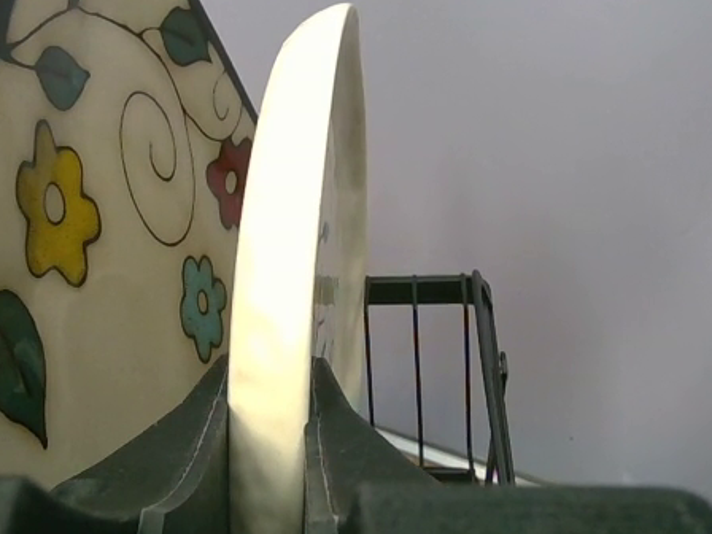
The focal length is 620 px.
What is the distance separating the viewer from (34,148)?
0.119 meters

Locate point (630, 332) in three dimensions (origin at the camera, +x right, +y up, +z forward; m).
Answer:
(0.185, -0.045, 0.436)

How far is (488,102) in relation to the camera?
0.384 metres

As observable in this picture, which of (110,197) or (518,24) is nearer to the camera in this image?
(110,197)

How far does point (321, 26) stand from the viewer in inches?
5.80

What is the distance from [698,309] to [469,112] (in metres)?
0.189

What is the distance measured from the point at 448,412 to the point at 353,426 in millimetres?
471

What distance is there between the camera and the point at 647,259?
0.402 m

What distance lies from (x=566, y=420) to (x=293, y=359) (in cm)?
44.8

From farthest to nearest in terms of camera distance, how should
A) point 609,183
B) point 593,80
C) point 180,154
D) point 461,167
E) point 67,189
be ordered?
point 461,167, point 609,183, point 593,80, point 180,154, point 67,189

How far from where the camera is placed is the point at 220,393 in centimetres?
11.2

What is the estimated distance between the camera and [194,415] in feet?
0.330

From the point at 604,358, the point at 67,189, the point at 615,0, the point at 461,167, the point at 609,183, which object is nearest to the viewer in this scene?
the point at 67,189

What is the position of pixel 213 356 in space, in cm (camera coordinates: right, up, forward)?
(-4.9, -3.1, 21.2)

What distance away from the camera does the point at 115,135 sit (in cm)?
15.7

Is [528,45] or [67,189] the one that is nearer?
[67,189]

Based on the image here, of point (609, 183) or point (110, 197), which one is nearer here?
point (110, 197)

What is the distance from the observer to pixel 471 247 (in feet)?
1.472

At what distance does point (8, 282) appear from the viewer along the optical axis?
0.350 feet

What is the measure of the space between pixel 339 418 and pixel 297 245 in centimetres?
3.0

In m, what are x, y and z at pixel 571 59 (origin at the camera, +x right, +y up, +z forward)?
(0.116, 0.112, 0.352)

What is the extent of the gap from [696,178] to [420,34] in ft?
0.575

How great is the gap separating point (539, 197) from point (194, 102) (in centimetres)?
26.1
